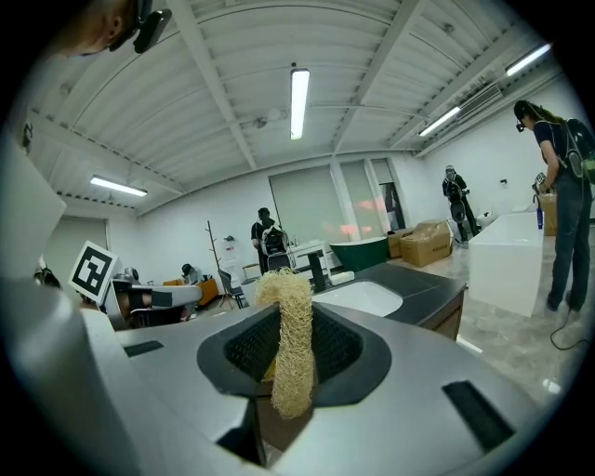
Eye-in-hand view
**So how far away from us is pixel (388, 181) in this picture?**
Roughly 3.50m from the viewpoint.

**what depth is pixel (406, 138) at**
Somewhere near 2.81m.

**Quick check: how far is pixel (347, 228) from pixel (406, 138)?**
It's about 3.08m.

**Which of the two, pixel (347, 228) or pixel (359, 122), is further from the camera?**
Pixel (347, 228), I'd say.

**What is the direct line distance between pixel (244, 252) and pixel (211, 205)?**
About 1.38m, straight-line.

